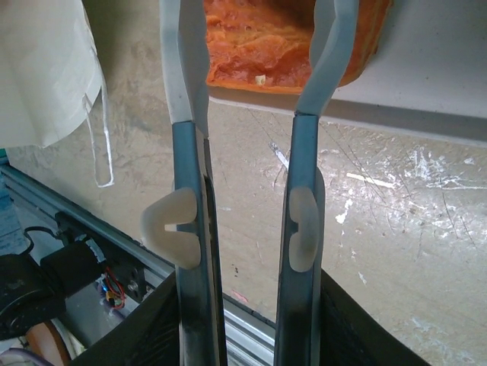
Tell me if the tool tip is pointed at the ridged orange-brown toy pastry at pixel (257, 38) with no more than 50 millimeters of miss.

no

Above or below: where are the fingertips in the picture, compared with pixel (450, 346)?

above

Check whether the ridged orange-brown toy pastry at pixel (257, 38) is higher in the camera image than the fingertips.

yes

